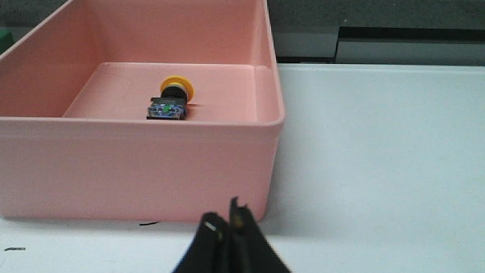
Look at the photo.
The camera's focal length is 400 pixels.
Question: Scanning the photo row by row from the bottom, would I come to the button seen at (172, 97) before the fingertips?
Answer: No.

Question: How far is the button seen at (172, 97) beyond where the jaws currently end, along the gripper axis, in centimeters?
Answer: The along-axis distance from the fingertips to the button seen at (172, 97) works out to 32.2 centimeters.

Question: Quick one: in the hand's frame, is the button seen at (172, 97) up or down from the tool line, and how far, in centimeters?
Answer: In gripper coordinates, the vertical correction needed to align with the button seen at (172, 97) is 4.7 centimeters down.

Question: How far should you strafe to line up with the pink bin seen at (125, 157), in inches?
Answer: Taken left-right from the claw, the pink bin seen at (125, 157) is located 2.8 inches to the left.

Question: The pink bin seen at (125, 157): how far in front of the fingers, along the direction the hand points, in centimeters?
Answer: Along the gripper's pointing direction, the pink bin seen at (125, 157) lies ahead of the fingertips by 15.8 centimeters.

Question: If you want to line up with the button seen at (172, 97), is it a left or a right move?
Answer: The button seen at (172, 97) is positioned to the gripper's left.

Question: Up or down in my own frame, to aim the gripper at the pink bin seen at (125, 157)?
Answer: In the gripper's own frame, the vertical direction toward the pink bin seen at (125, 157) is down.

